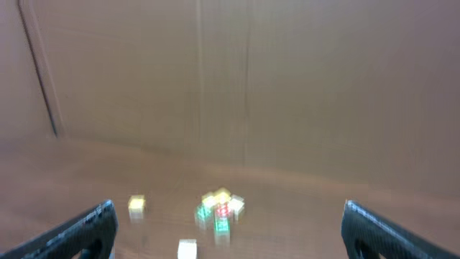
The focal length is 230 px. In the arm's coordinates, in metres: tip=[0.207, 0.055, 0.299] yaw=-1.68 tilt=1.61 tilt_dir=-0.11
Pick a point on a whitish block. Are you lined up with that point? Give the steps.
Whitish block: at (187, 244)
Spot straight below the gripper: below the picture
Offset right in the picture ≈ -0.076 m
Offset up in the picture ≈ 0.237 m
Picture right, in the arm's axes = (cos(yaw), sin(yaw)) = (cos(-1.68), sin(-1.68)) = (-0.109, -0.994)
Picture up, in the arm's axes = (-sin(yaw), cos(yaw)) = (0.994, -0.109)
Move = offset right * picture right + offset up * picture up = -0.076 * (-0.109, -0.994) + 0.237 * (0.994, -0.109) = (0.244, 0.050) m
New position = tip + move = (0.207, 0.055) + (0.244, 0.050) = (0.451, 0.105) m
Length of the move = sqrt(0.244^2 + 0.050^2) = 0.249 m
Lined up (within 0.02 m)? 0.249 >= 0.02, so no
